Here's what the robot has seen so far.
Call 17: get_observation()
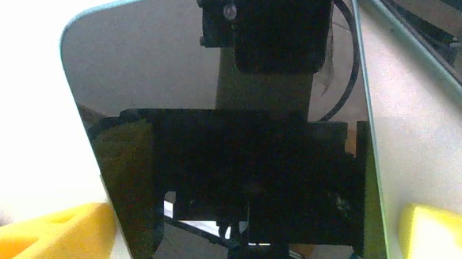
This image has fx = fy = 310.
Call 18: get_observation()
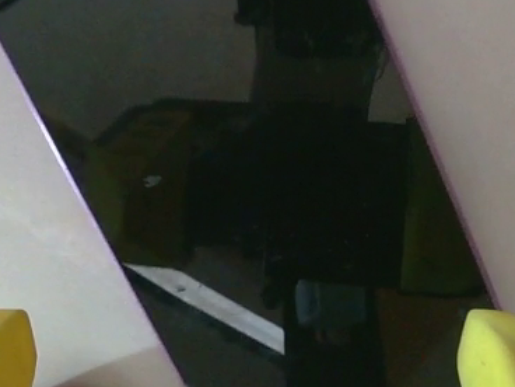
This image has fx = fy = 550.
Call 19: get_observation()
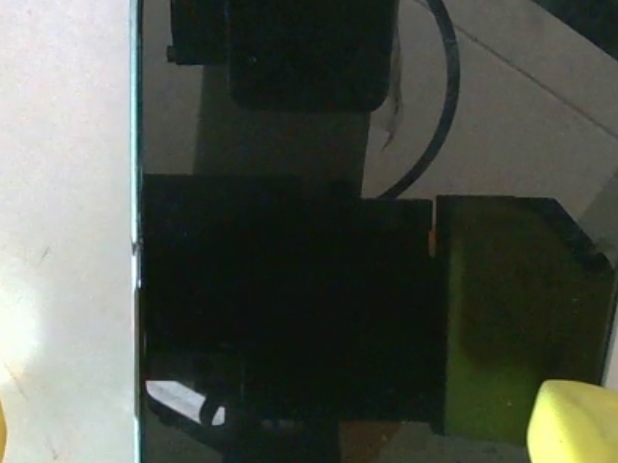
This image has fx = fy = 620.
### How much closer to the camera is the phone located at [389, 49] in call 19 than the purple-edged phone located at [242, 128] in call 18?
0.02 meters

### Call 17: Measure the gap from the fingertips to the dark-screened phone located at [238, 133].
0.03 meters

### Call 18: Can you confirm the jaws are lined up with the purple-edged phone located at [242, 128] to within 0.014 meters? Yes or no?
No

